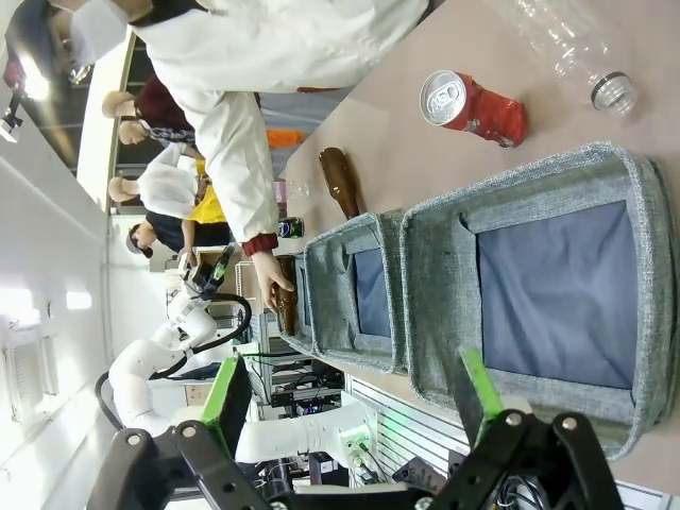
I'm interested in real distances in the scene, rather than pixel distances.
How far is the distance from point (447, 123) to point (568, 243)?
0.521 feet

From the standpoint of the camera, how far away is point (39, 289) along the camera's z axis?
8.788 feet

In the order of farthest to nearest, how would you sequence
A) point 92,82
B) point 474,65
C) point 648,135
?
point 92,82 → point 474,65 → point 648,135

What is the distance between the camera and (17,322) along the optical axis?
7.134ft

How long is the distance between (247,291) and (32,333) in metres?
1.971

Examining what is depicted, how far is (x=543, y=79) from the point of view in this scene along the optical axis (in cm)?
33.0

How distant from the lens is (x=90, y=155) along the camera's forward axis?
185.35 inches

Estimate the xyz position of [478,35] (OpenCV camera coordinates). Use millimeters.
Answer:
(174, -288, 407)

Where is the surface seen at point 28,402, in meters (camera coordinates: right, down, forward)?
(-2.389, 1.065, 2.092)

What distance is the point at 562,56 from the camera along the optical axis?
0.302 meters

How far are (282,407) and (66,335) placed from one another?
2552 mm

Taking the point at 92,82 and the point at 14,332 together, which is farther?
the point at 92,82

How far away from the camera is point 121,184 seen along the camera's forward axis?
222.2cm

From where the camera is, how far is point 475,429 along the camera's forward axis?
0.107m

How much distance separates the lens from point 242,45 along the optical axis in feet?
1.998

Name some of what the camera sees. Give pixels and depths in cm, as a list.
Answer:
- red can (473, 105): 31.1 cm

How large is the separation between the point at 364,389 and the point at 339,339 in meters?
0.380

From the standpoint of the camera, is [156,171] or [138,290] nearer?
[156,171]
